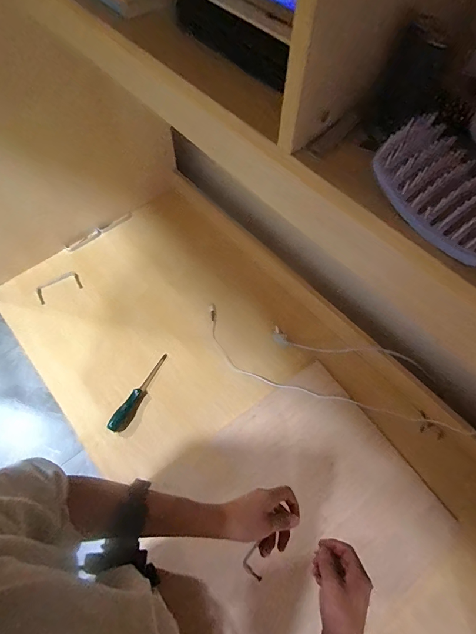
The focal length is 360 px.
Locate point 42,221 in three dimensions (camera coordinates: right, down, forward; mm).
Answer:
(-587, -286, 1074)

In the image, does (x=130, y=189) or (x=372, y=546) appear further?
(x=130, y=189)

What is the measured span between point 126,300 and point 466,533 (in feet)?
2.776

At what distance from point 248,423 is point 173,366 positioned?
210 mm

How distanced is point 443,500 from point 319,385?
1.000ft

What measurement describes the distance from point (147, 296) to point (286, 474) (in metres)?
0.514

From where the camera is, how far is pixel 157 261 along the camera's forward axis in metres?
0.932

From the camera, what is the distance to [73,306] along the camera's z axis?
0.885 meters

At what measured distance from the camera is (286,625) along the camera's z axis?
58.4cm

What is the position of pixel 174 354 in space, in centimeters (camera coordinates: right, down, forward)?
(-14.4, 8.5, 81.6)

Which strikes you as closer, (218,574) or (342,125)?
(342,125)

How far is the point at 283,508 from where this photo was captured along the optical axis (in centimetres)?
52.5

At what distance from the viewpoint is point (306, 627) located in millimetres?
576

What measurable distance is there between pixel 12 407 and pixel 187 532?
1.340 meters

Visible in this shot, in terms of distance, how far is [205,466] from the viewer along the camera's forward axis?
70.2 centimetres

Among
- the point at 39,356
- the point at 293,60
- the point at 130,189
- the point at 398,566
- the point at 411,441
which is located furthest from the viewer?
the point at 130,189

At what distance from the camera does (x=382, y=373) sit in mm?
756

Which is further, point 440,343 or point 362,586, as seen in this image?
point 440,343

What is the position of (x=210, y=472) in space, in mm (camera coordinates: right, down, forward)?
(-54, 302, 695)

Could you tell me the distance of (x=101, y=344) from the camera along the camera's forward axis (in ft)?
2.752

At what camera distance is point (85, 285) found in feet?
2.969

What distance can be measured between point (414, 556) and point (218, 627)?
358mm

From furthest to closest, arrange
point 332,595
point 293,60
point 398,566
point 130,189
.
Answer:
point 130,189 > point 398,566 > point 332,595 > point 293,60
